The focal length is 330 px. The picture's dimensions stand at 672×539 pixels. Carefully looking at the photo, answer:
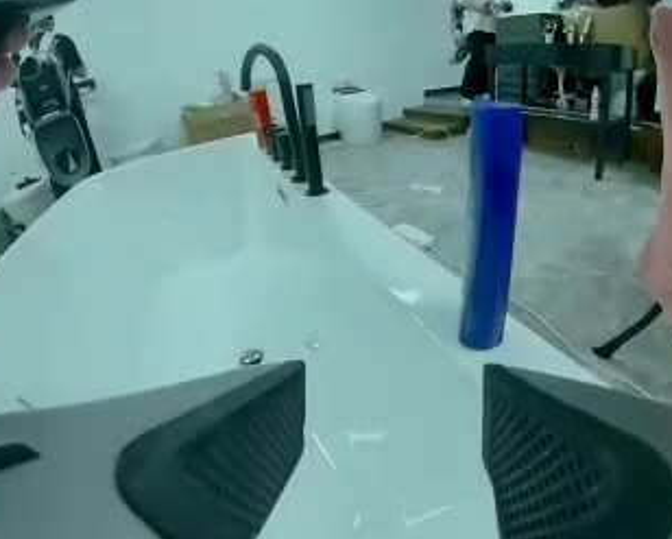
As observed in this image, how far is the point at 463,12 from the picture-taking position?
100.43 inches

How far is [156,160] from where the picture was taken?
1.189m

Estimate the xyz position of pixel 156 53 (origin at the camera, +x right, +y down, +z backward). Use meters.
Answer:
(-1.712, -1.836, -2.454)

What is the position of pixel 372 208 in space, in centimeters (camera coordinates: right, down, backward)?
(20.3, -34.9, -186.7)

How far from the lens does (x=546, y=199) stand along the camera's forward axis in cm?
156.1

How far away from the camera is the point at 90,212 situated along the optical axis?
42.62 inches

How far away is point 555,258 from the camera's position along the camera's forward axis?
3.811 ft

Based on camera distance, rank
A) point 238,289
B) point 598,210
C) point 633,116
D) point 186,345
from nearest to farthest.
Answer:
point 186,345 < point 238,289 < point 598,210 < point 633,116

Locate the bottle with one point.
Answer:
[489,223]

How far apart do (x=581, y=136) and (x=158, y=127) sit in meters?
3.696

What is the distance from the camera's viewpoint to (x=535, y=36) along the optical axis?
1.972 metres

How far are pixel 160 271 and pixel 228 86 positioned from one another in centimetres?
204.3

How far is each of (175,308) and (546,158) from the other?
251.2cm

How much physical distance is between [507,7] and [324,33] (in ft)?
6.496

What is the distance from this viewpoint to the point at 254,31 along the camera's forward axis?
8.747 feet

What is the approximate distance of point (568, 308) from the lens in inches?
37.28

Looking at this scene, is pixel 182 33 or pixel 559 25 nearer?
pixel 559 25

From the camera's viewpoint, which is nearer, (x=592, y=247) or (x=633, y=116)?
(x=592, y=247)
